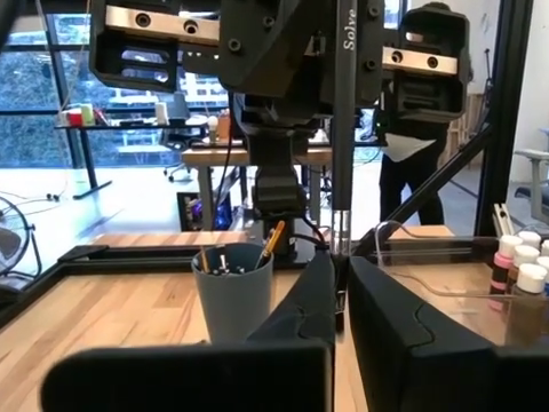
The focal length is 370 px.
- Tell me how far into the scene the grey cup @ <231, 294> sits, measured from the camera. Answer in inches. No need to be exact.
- 15 inches
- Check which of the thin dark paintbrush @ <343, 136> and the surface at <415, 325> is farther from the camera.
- The thin dark paintbrush @ <343, 136>
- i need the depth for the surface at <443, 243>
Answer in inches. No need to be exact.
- 24 inches
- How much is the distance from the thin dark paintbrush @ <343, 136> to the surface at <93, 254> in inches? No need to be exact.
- 27 inches
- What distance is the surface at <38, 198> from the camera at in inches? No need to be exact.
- 152 inches
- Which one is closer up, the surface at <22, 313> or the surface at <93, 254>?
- The surface at <22, 313>
